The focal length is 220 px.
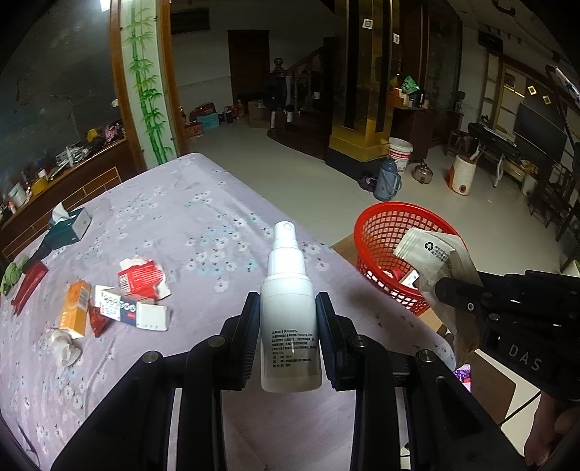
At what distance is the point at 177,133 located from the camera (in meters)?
0.96

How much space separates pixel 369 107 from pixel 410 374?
6.530ft

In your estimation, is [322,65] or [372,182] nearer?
[372,182]

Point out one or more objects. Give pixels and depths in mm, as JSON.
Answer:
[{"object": "white plastic spray bottle", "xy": [290, 326], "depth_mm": 99}]

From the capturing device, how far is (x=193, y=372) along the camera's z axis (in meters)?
0.06

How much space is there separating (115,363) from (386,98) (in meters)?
2.30

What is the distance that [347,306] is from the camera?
26.0 centimetres

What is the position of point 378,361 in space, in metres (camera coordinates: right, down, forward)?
(0.032, 0.042, 0.066)

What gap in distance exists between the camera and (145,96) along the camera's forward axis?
0.81 metres

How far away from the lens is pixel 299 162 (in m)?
2.35

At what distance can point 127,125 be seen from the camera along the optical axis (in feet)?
2.47

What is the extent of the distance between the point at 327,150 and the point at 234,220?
2038 mm

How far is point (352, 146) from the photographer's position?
1886 millimetres

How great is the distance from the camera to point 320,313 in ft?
0.35

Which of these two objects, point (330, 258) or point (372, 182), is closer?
point (330, 258)

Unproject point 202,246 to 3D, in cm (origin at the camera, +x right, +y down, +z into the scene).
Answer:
(-14.6, 0.9, 35.5)

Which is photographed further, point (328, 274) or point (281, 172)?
point (281, 172)

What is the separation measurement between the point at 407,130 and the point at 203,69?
391.1 centimetres
